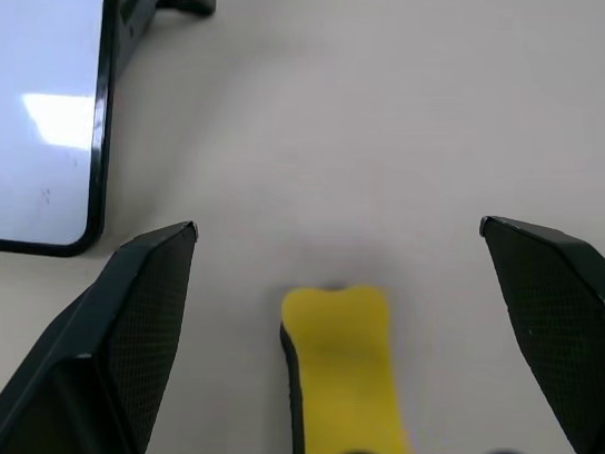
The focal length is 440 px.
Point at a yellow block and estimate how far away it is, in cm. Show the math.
Pixel: (338, 328)
Opposite edges: (299, 385), (392, 369)
Size in the image = √((392 − 299)² + (385 − 369)²) = 94 px
Real size ≈ 3.1 cm
Distance = focal length × real size / size in the image = 440 × 3.1 / 94 = 14.5 cm
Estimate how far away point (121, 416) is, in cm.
6.3
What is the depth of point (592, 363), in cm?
6.6
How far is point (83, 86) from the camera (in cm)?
17.3
